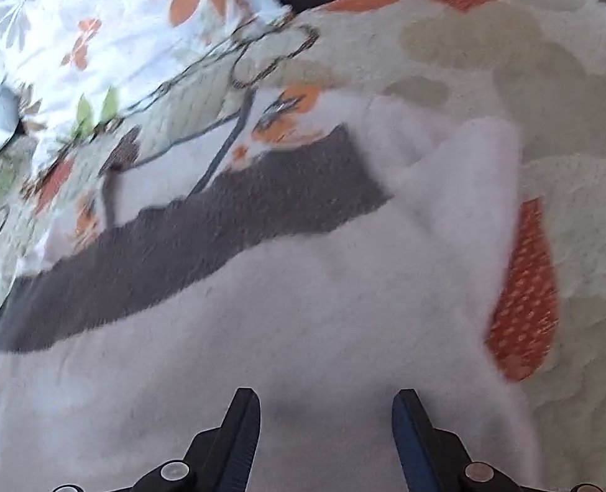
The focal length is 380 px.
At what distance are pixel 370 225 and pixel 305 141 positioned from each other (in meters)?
0.086

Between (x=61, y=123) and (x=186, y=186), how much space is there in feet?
1.191

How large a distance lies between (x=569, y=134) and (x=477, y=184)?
9.3cm

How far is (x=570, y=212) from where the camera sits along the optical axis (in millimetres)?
147

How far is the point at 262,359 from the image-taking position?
0.140m

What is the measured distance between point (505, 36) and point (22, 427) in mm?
457

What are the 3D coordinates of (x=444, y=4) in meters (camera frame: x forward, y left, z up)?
(0.291, -0.126, 0.234)

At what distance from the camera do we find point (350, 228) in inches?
6.27

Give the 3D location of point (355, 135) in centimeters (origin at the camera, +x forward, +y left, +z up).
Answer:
(20.1, -2.8, 6.0)

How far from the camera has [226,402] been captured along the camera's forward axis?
0.135 m

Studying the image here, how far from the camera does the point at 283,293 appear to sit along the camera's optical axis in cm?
15.2

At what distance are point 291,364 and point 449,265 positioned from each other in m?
0.069

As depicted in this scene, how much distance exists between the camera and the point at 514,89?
0.206m

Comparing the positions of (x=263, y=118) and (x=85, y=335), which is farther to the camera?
(x=263, y=118)

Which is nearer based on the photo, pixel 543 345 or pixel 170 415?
pixel 543 345

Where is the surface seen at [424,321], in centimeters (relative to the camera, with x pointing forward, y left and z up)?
(12.5, -4.2, -2.5)

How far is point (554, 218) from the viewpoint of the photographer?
0.489ft

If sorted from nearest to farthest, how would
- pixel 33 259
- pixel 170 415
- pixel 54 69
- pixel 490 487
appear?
1. pixel 490 487
2. pixel 170 415
3. pixel 33 259
4. pixel 54 69

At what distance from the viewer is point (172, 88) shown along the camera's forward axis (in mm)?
420

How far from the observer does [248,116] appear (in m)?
0.269

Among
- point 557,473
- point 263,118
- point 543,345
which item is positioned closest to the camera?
point 557,473

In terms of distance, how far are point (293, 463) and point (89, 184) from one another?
15.87 inches

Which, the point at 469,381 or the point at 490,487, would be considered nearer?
the point at 490,487
